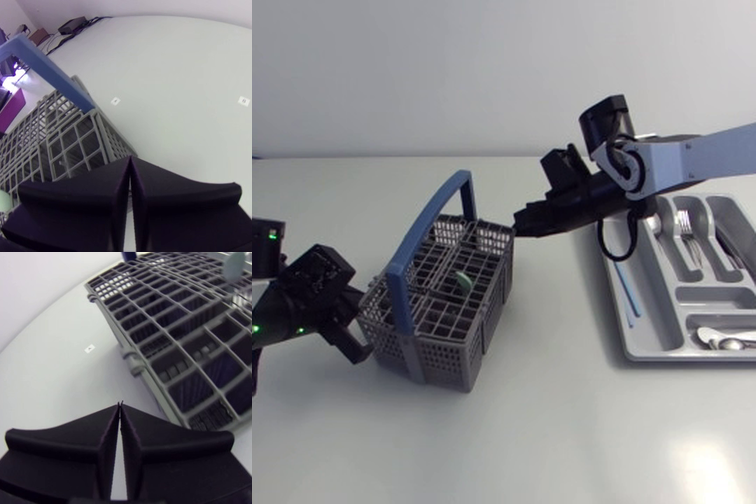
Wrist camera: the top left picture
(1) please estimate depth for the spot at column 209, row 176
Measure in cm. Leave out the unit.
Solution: 17.2
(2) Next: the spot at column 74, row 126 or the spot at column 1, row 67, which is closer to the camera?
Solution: spot at column 74, row 126
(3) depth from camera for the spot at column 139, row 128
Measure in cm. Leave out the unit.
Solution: 25.3
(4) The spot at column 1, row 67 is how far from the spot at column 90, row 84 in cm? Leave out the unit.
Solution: 96.5
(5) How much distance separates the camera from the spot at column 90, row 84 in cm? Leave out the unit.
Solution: 38.3
